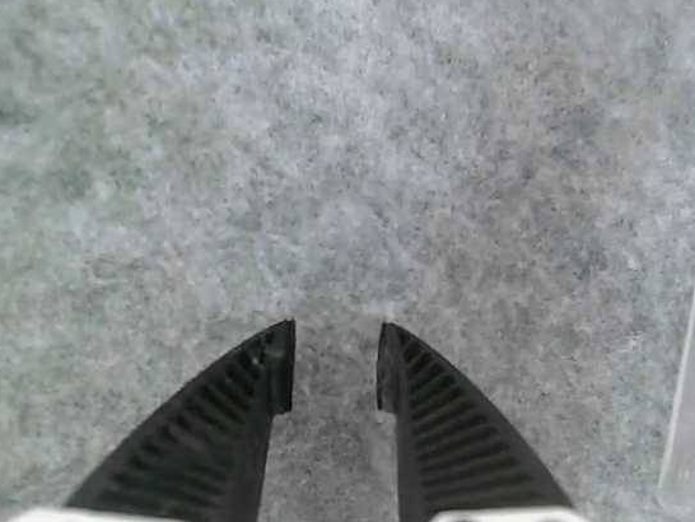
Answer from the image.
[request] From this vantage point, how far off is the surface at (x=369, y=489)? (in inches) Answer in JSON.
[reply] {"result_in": 5.5}
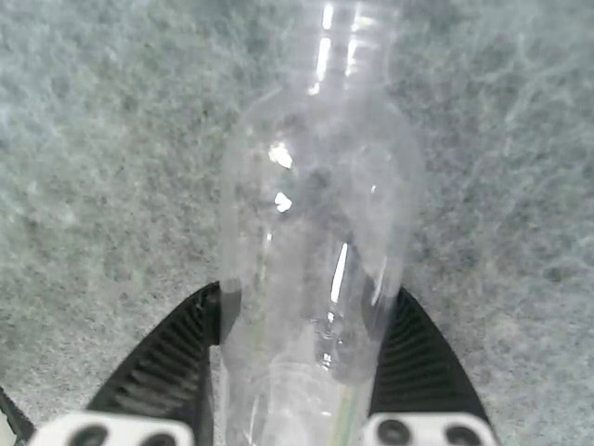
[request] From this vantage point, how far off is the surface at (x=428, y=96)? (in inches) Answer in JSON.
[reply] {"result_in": 3.8}
